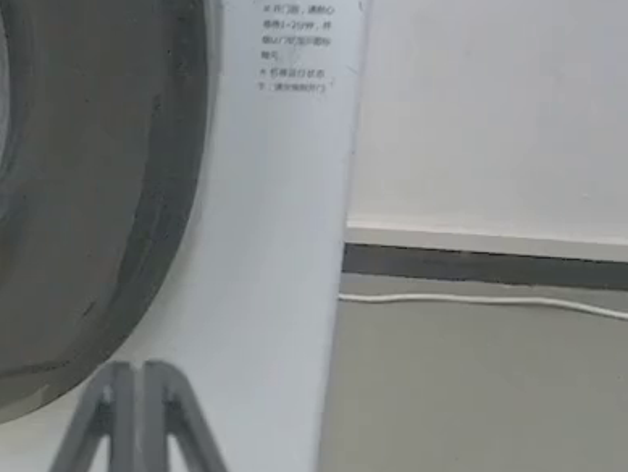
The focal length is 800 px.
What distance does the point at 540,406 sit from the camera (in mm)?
864

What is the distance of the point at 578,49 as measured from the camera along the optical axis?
90.6 centimetres

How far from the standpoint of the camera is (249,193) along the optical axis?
0.392 metres

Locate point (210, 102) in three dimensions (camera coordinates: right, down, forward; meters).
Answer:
(-0.043, -0.054, 0.330)

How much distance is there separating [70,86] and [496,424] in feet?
2.090

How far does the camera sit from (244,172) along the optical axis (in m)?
0.387

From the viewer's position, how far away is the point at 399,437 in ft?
2.659

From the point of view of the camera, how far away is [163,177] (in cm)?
33.2

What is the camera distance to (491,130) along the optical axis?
0.952m

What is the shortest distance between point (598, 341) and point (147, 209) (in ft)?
2.421

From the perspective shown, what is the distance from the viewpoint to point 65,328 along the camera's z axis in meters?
0.377

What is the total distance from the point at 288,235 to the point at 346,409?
47.0 centimetres

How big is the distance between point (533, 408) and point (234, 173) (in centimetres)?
57.7

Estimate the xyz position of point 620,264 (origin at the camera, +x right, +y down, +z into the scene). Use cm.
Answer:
(33.8, 3.7, 100.8)

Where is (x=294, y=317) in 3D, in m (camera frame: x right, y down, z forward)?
(-0.011, 0.043, 0.429)

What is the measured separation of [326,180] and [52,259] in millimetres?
134

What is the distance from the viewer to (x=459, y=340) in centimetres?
95.2

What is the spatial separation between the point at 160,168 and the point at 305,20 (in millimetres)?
87
